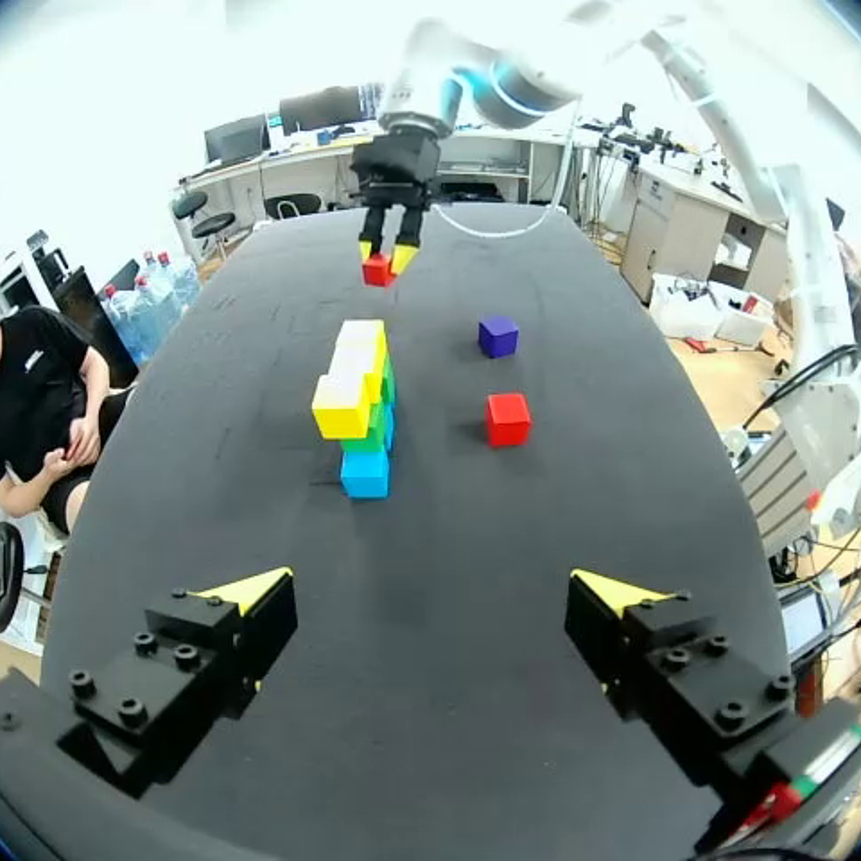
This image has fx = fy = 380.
The purple cube at (497, 330) stays put while the yellow cube at (338, 399) is moved to it. Is that move closer to the camera or farther from the camera?
A. farther
B. closer
A. farther
Can you tell me if the yellow cube at (338, 399) is narrow enough for a gripper that opens to 2 inches?
A. Yes
B. No
A. Yes
Which horizontal direction does the green cube at (373, 438) take toward the red cube at (506, 411) in this image, right or left?
A. left
B. right
B. right
Relative to the yellow cube at (338, 399), where is the green cube at (373, 438) along the camera's left/right, up/down and forward/back axes?
A. 0.7 inches to the right, 1.0 inches down, 1.3 inches forward
B. 0.7 inches to the right, 1.0 inches up, 1.3 inches forward
A. 0.7 inches to the right, 1.0 inches down, 1.3 inches forward
left or right: which way does the yellow cube at (338, 399) go to reach the purple cube at (497, 330)?
A. right
B. left
A. right
